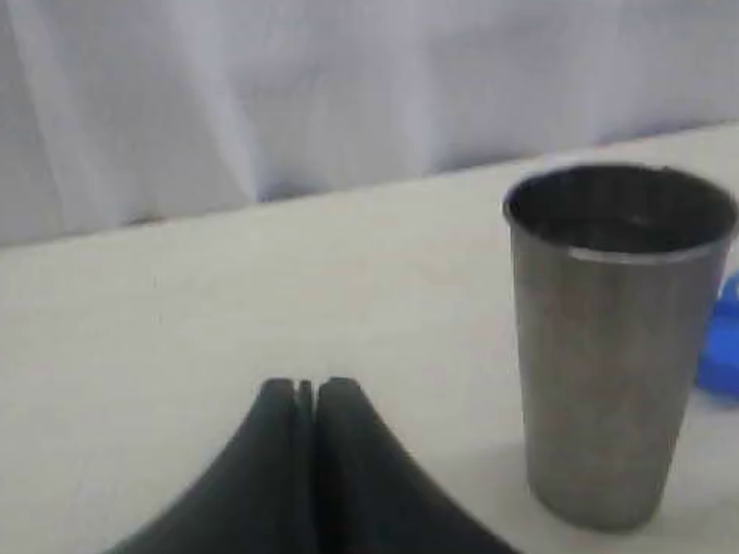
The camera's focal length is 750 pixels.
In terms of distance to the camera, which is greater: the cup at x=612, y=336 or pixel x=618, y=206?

pixel x=618, y=206

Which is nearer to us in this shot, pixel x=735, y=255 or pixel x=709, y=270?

pixel x=709, y=270

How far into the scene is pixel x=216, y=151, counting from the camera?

approx. 66.3 cm

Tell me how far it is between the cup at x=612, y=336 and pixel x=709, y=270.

approx. 4.1 cm

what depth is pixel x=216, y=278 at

approx. 59.7 cm

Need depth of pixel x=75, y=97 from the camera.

approx. 61.3 cm

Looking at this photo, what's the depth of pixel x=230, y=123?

approx. 65.4 cm

